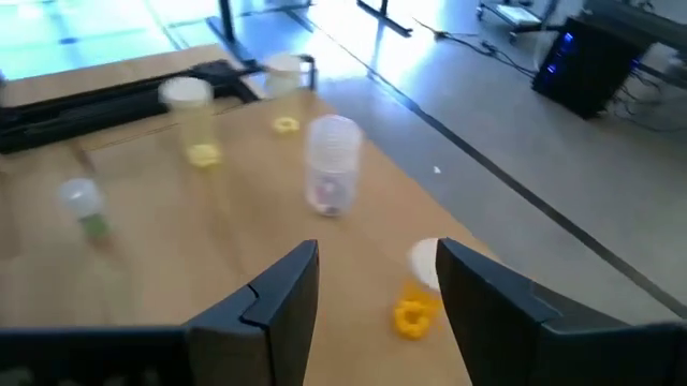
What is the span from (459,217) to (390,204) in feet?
4.56

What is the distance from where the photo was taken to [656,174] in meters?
1.96

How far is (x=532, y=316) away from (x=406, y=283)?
0.16 metres

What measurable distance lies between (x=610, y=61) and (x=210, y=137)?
8.493 feet

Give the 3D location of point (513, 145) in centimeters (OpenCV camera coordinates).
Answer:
(93.7, -27.3, 199.1)

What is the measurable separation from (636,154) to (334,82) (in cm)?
188.8

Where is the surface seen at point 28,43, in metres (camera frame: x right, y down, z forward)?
(-2.051, -0.950, 2.190)

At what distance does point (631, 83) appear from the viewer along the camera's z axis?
235.6cm

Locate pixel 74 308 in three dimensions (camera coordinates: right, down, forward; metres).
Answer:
(-0.256, 0.107, 0.319)

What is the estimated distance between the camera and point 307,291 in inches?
3.36

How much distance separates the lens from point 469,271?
83mm

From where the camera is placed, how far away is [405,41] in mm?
2785

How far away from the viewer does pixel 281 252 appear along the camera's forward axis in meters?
0.22

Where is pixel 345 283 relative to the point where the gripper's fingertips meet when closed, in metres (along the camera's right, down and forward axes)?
(-0.014, 0.037, 0.102)

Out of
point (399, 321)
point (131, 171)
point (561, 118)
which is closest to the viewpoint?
point (399, 321)

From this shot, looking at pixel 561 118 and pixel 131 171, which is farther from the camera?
pixel 561 118

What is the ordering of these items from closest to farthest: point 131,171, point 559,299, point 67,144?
point 559,299 → point 131,171 → point 67,144

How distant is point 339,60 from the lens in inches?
96.51

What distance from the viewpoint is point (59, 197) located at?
39.7cm

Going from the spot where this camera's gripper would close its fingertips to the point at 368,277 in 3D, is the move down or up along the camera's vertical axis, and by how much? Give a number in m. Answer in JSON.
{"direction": "down", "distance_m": 0.034}

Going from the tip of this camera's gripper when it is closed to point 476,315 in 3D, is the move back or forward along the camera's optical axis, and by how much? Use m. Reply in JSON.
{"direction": "back", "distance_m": 0.029}

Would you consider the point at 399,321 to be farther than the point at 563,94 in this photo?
No

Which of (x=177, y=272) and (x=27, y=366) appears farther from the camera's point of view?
(x=177, y=272)

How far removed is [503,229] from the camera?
1543 millimetres

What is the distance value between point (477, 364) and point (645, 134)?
2.89 metres

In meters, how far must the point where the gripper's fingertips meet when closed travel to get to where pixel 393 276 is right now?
0.12

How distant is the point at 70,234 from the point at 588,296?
1633mm
